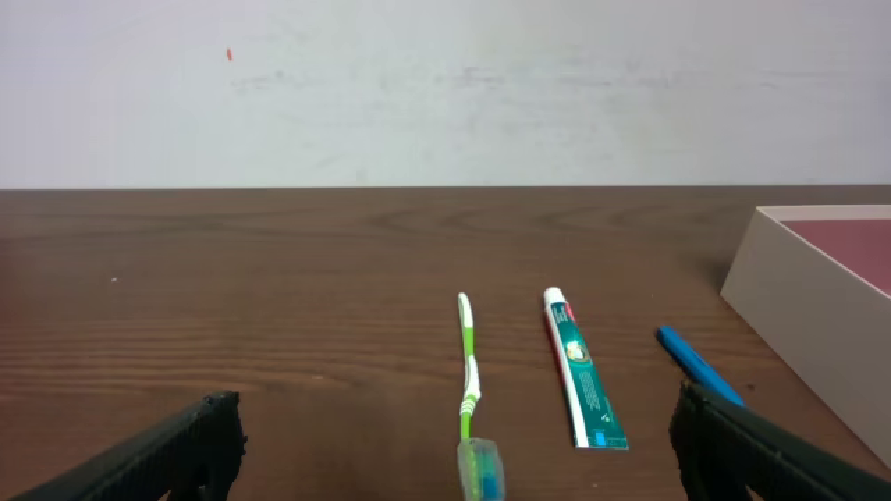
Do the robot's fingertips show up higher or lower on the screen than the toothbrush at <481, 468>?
In the image, the robot's fingertips appear higher than the toothbrush at <481, 468>.
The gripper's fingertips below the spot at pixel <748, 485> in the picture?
No.
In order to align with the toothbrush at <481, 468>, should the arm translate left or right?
Pretty sure it's right.
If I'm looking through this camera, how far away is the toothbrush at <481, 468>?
About 25.2 centimetres from the camera.
